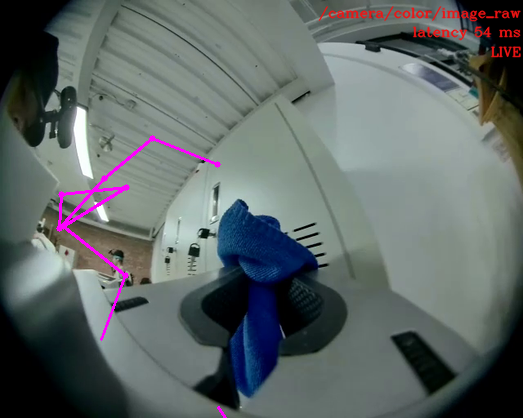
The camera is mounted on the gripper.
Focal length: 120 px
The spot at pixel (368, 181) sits 0.451 meters from the camera.
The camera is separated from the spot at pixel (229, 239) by 0.083 meters.
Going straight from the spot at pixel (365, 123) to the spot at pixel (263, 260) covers 0.884 meters.
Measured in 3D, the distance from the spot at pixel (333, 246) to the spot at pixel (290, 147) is 0.157 meters.
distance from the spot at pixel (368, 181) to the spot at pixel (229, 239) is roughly 0.633 meters
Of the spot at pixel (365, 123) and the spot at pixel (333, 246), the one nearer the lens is the spot at pixel (333, 246).
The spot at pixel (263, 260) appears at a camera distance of 0.078 meters.
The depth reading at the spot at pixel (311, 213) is 0.137 meters.
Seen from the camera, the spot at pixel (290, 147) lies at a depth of 0.187 meters.
